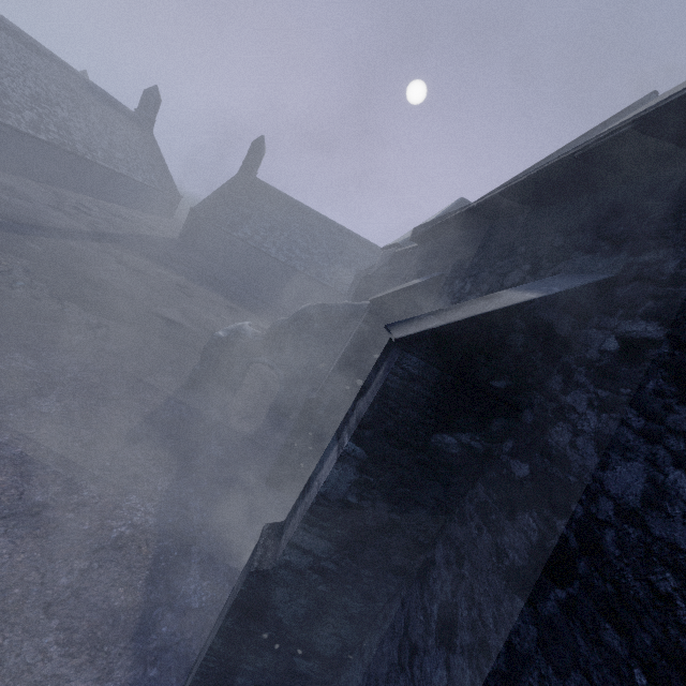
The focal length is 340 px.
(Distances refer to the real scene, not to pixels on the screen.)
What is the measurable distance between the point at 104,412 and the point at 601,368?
8.61 metres

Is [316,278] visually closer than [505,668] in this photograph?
No

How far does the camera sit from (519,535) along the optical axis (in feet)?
7.16

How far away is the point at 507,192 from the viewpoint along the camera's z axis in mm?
4246

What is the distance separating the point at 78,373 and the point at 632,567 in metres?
9.97

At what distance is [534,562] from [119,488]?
6421mm

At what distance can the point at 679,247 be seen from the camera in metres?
2.12

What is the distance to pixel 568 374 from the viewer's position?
246 cm

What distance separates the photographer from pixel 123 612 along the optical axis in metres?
4.35

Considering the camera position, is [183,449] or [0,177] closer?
[183,449]

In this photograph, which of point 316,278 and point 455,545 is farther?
point 316,278

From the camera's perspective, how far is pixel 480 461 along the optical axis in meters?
2.84

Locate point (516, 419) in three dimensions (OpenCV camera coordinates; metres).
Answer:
(1.38, 0.61, 2.74)

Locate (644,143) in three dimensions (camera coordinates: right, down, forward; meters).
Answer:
(2.14, -1.42, 2.44)

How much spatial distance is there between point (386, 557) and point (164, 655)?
11.0ft

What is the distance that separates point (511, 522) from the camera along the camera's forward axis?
7.50ft

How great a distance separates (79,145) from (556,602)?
1528 inches

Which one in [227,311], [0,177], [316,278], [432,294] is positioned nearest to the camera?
[432,294]

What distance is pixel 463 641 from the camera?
2184 mm

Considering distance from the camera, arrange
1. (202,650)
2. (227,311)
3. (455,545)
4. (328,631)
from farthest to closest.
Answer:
(227,311) > (202,650) > (328,631) > (455,545)

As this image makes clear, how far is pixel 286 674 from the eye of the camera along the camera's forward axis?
3.39 meters

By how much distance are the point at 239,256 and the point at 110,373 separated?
26401mm

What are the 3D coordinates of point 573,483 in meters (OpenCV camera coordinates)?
(1.35, 0.82, 2.00)
